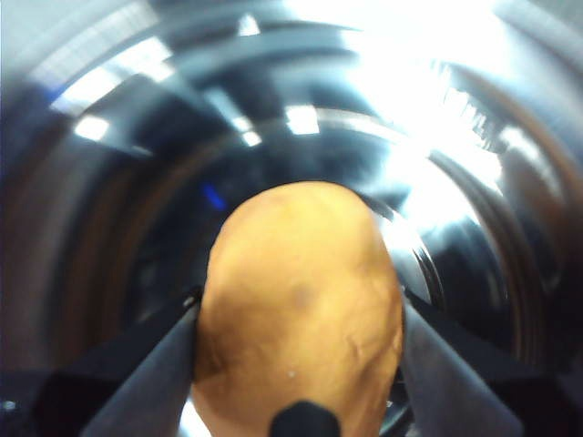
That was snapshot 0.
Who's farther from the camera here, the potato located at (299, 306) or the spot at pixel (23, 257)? spot at pixel (23, 257)
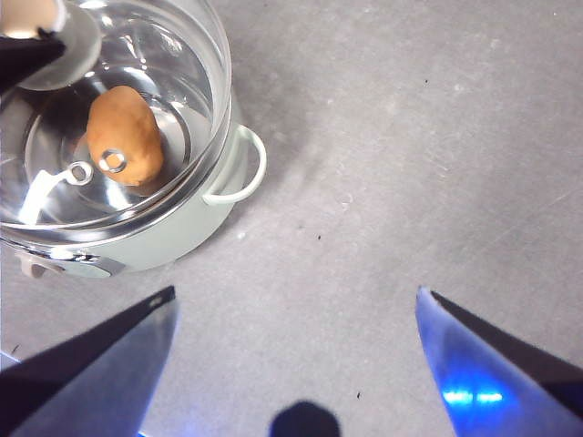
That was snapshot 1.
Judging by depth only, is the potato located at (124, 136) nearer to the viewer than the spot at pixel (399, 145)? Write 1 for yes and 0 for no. 1
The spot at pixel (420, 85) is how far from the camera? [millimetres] 506
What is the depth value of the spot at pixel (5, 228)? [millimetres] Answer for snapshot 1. 312
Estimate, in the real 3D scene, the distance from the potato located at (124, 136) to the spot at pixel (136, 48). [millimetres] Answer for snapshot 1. 97
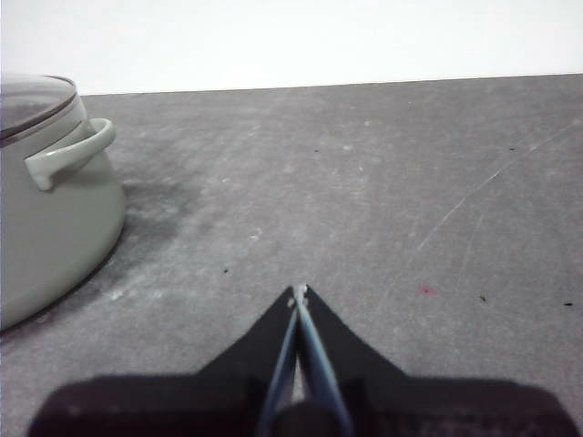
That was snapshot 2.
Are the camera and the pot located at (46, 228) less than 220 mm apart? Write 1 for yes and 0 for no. 0
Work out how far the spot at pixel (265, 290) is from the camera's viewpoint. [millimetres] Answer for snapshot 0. 98
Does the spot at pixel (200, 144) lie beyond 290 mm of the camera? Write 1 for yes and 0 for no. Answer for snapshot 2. 1
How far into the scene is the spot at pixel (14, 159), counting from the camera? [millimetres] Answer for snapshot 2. 263
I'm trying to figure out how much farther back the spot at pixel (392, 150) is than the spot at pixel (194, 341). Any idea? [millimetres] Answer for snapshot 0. 69
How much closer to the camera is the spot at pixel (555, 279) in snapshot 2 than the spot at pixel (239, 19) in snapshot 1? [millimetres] 229
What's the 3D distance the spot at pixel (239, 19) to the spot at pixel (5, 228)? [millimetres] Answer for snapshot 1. 362
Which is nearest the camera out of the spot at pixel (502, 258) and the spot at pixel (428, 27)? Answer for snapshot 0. spot at pixel (428, 27)
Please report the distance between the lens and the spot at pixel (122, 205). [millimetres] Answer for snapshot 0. 180
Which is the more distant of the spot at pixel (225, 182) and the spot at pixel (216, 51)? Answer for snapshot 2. spot at pixel (216, 51)
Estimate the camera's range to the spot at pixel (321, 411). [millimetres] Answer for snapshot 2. 86
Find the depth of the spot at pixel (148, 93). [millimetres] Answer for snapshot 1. 430
